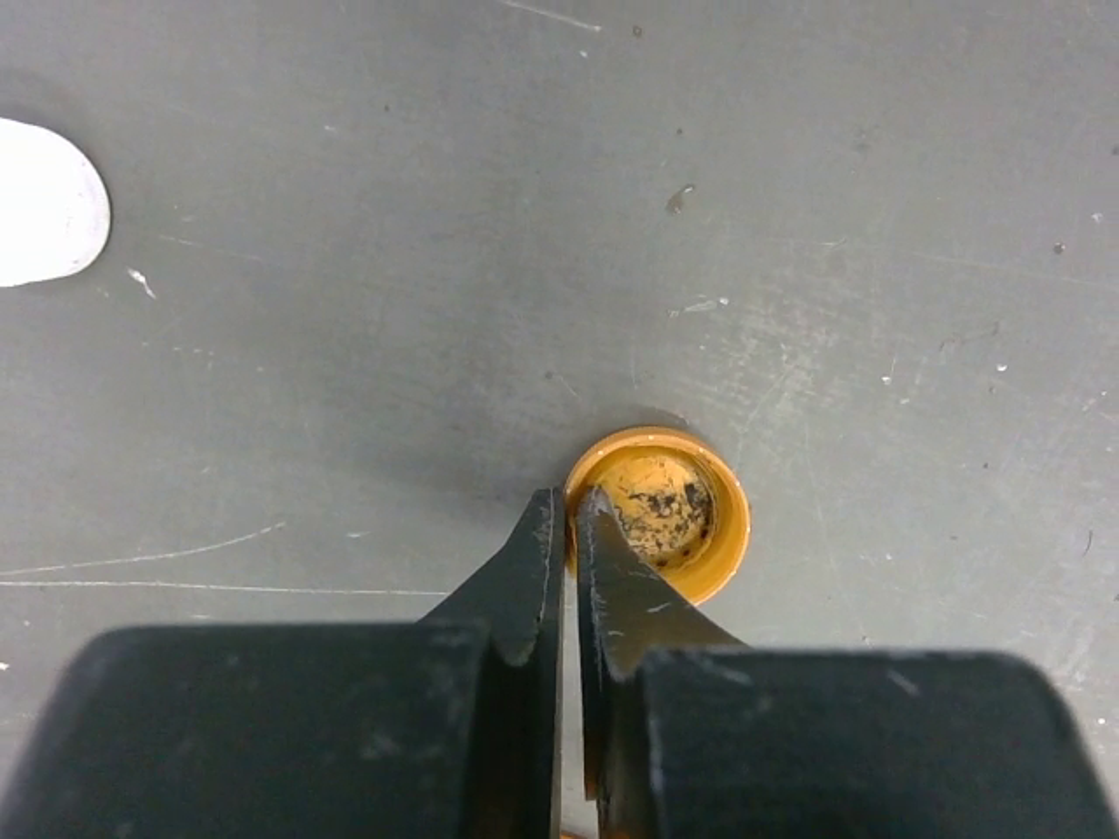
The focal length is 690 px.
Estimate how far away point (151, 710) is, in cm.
3.1
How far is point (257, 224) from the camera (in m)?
0.138
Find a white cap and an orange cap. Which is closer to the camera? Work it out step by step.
White cap: at (42, 201), depth ≈ 13.0 cm
Orange cap: at (663, 511), depth ≈ 15.3 cm
Depths: 13.0 < 15.3
Answer: white cap
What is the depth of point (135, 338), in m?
0.147
